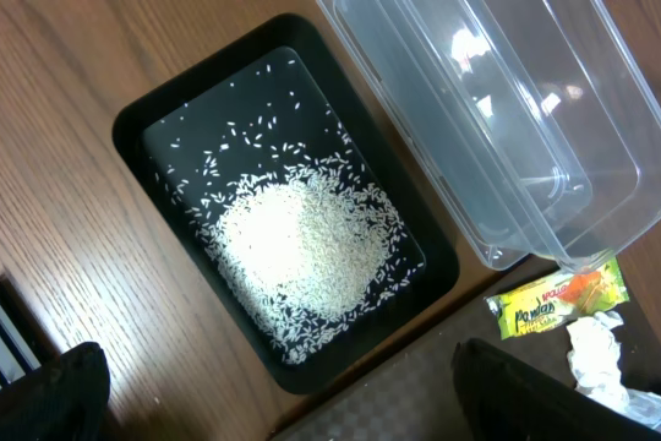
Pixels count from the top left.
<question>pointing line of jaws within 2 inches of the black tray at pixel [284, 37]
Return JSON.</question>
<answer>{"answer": false}</answer>
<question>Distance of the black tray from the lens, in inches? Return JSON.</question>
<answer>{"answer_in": 14}</answer>
